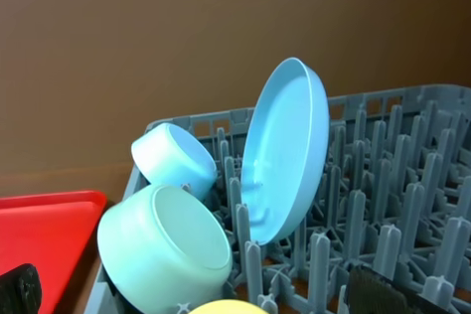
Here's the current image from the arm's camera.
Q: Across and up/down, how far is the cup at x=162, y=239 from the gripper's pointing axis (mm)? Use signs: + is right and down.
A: -23, 75
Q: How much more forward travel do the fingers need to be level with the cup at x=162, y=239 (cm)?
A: 11.5
